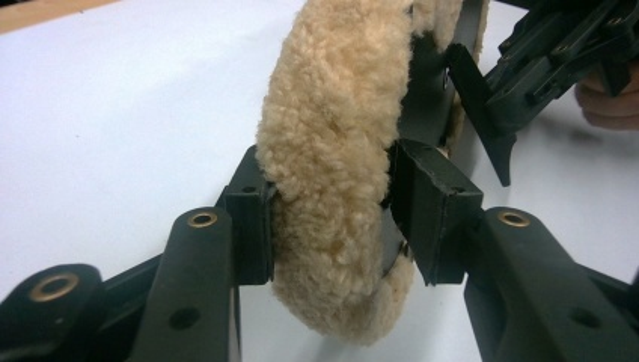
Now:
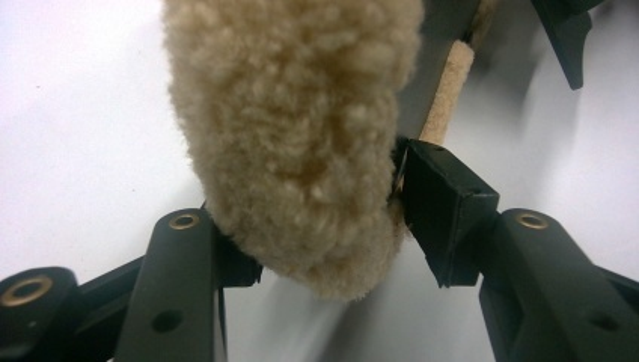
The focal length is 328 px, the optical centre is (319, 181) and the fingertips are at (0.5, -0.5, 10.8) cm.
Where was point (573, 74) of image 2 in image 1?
[503, 175]
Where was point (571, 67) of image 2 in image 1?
[502, 170]
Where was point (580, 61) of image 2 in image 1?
[508, 166]
